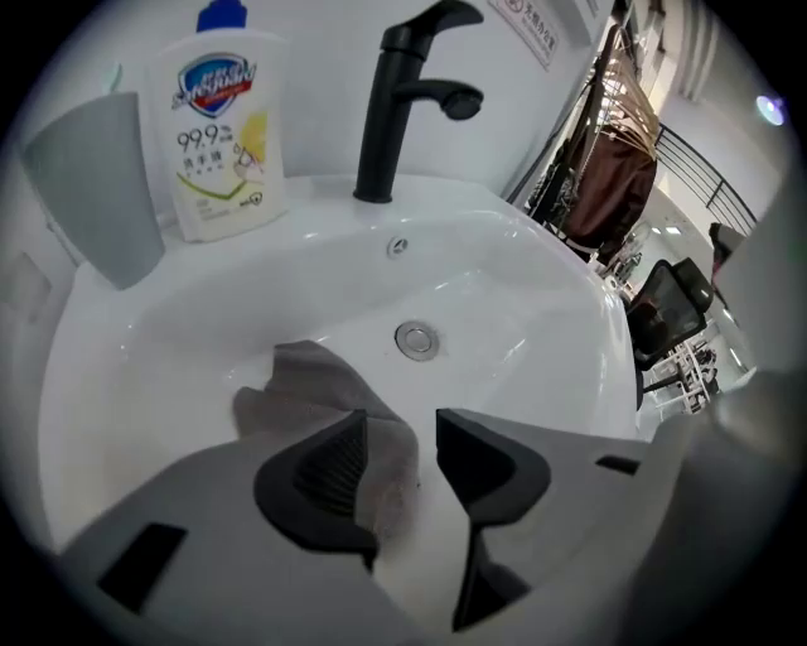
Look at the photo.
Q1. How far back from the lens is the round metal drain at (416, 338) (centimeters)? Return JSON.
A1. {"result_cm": 24.5}

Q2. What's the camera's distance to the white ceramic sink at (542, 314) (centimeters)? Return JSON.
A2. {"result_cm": 29.6}

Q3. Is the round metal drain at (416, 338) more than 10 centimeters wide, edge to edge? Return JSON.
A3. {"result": false}

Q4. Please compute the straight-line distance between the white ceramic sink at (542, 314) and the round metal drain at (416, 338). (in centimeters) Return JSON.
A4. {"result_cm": 24.0}

